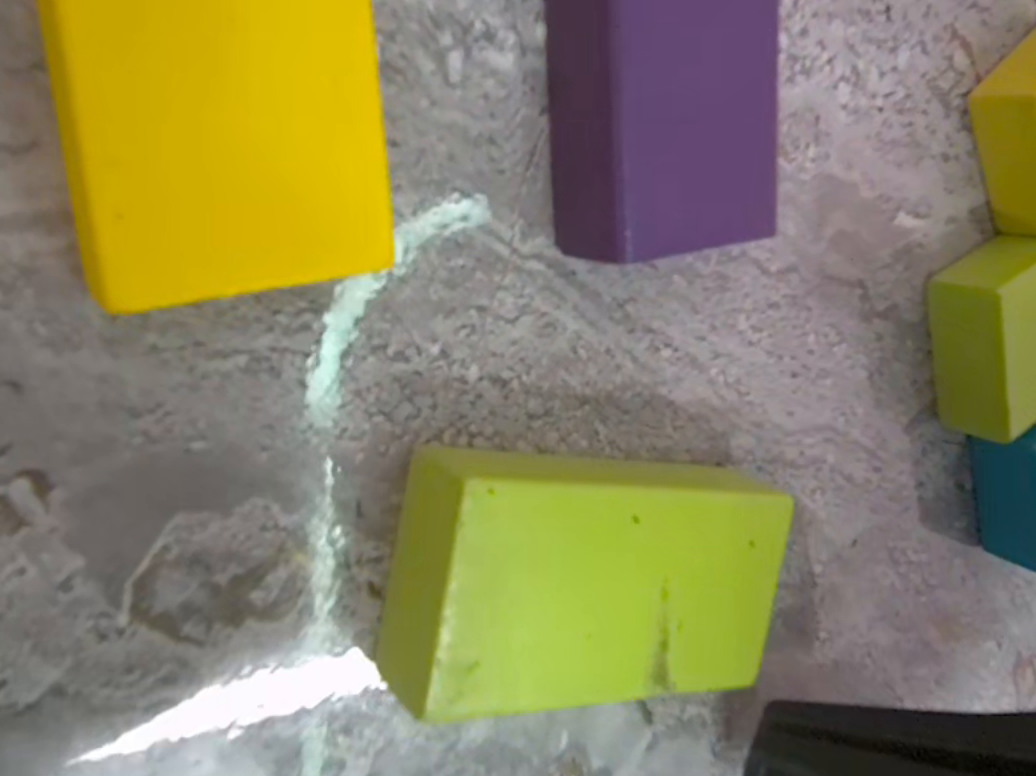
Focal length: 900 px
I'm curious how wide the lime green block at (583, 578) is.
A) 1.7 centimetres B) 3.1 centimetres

B)

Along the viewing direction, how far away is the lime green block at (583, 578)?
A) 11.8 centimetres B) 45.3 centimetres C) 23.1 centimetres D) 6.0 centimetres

A)

